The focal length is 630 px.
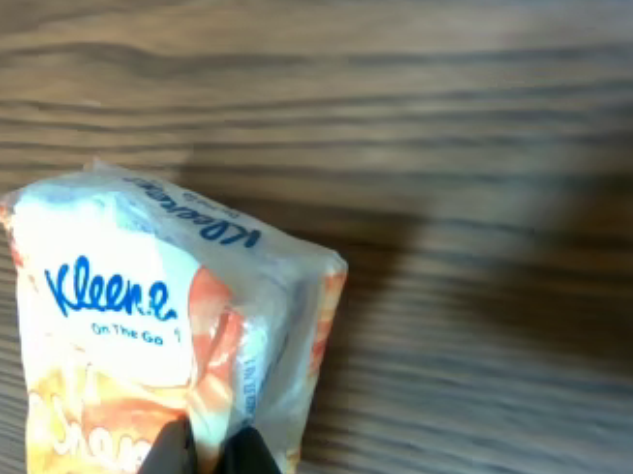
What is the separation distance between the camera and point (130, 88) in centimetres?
14.4

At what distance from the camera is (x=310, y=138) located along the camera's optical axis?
5.09 inches

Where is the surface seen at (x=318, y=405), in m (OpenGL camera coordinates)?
(0.000, -0.036, -0.137)

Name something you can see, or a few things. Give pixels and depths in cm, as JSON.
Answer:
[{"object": "Kleenex pack", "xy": [138, 337], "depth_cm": 9.1}]

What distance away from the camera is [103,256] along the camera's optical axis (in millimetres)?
92

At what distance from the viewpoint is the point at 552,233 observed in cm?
11.5

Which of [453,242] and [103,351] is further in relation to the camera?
[453,242]

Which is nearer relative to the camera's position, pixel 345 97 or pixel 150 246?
pixel 150 246

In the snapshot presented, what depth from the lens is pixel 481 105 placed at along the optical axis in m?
0.116

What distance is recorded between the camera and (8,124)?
162 millimetres

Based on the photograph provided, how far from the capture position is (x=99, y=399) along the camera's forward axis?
9.9cm

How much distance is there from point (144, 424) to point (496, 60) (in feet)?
0.279

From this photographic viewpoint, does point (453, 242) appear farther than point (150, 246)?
Yes

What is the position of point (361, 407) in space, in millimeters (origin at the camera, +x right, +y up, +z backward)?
(9, -35, -133)

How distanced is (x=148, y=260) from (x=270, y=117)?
0.054 meters

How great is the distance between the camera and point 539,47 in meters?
0.112

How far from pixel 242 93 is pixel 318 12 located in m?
0.023

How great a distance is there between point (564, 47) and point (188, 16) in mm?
75
